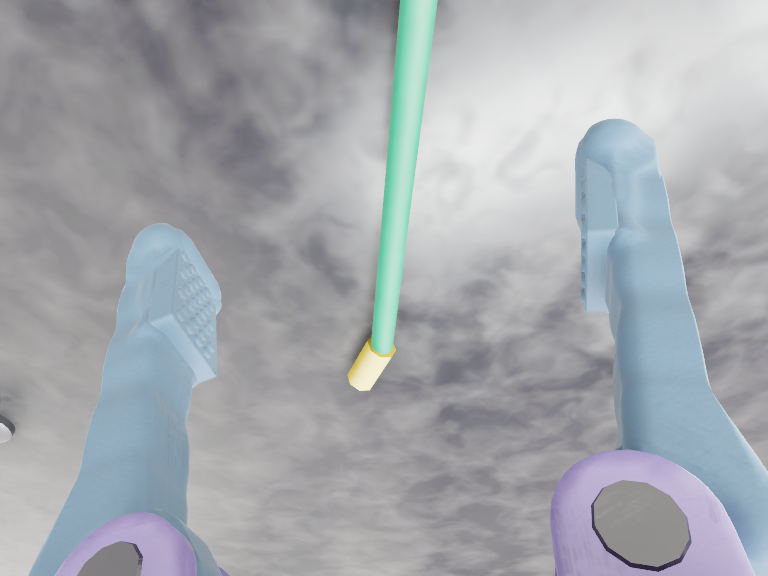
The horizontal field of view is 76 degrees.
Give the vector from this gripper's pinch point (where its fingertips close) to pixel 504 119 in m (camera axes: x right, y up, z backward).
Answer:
(0.061, 0.066, -0.112)

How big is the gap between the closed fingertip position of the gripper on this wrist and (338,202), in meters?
0.153

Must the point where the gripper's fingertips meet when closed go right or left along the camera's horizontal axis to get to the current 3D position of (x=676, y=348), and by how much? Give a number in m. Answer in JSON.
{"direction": "right", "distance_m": 0.043}

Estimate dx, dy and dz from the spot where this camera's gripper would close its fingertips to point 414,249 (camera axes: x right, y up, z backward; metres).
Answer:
(0.020, 0.005, -0.170)

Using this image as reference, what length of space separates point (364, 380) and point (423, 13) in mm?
241

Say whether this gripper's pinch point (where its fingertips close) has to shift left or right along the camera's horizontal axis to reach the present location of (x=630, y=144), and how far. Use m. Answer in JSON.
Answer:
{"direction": "right", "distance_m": 0.055}

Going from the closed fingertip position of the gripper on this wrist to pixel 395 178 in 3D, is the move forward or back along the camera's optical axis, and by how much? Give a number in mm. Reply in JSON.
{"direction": "forward", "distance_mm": 118}

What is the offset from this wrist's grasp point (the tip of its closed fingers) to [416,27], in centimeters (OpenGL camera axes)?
(1.5, 8.9, -7.0)

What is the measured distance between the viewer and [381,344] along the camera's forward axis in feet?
1.104

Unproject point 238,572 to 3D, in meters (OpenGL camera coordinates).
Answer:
(-0.209, -0.409, -0.709)

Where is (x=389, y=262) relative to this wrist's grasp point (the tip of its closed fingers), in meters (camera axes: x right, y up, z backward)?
(0.004, -0.004, -0.154)

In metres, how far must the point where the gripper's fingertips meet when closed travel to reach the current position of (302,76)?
0.135

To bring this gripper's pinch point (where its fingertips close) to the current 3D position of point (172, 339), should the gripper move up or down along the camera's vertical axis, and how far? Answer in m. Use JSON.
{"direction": "down", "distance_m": 0.030}

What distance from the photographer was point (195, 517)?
0.584 metres

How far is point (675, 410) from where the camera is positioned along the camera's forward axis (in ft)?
0.207

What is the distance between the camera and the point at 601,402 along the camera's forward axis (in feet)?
1.332

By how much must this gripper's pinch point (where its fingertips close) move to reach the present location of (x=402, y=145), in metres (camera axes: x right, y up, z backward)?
(0.010, 0.050, -0.105)

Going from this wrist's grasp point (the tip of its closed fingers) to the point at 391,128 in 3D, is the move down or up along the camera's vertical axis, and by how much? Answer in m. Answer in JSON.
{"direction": "up", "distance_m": 0.058}
